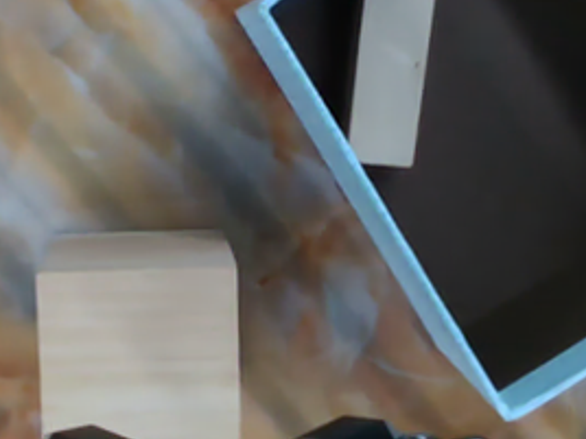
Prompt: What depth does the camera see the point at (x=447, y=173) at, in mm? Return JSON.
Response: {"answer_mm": 357}

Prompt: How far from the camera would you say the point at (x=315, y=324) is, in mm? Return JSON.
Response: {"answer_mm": 363}

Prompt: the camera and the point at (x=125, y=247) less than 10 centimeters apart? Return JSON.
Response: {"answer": false}

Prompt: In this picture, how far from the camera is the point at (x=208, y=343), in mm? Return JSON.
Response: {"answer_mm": 295}

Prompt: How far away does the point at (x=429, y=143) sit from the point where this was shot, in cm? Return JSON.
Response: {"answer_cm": 35.4}

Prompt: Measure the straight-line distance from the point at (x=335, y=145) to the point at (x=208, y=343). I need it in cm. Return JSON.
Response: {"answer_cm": 7.0}

